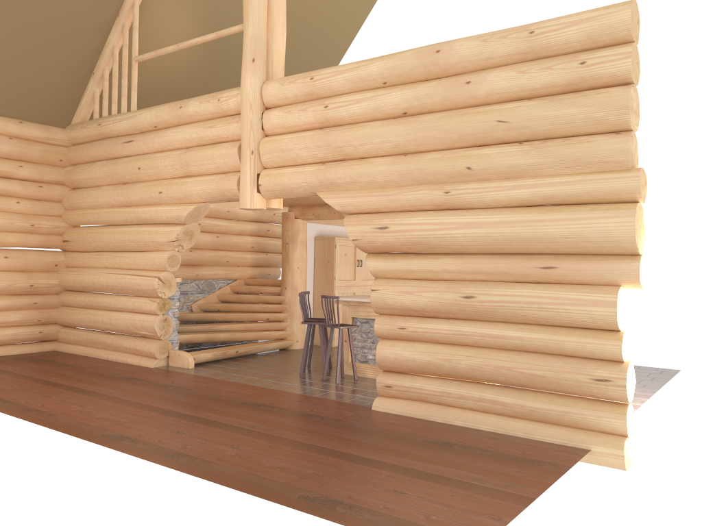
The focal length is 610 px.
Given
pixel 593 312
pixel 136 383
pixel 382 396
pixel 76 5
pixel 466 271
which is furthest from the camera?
pixel 76 5

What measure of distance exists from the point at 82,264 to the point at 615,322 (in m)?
9.72

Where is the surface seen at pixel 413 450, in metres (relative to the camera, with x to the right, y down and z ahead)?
(0.60, 1.82, 5.90)

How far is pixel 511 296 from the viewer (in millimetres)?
6588

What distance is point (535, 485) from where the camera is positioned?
16.4 ft

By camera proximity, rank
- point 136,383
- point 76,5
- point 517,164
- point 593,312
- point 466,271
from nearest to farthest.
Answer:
1. point 593,312
2. point 517,164
3. point 466,271
4. point 136,383
5. point 76,5

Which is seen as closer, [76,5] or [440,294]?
[440,294]

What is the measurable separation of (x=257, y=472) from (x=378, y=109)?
470 centimetres

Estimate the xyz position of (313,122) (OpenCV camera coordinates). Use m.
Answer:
(-0.52, -1.95, 8.43)

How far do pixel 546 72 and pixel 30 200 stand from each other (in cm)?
966

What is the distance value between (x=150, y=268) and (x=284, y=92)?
4.06 metres

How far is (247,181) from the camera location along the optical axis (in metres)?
8.91

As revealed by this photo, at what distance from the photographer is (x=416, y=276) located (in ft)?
24.4

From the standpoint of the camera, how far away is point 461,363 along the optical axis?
6898 mm

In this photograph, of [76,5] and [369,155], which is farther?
[76,5]

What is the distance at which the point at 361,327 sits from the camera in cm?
986

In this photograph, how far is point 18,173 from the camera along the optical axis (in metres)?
11.3

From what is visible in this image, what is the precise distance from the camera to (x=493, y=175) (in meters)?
6.81

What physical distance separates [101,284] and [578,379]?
846cm

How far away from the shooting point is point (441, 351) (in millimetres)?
7103

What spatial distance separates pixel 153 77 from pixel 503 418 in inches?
391

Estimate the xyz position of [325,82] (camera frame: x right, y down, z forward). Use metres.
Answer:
(-0.34, -2.45, 8.23)

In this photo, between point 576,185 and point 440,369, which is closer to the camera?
point 576,185
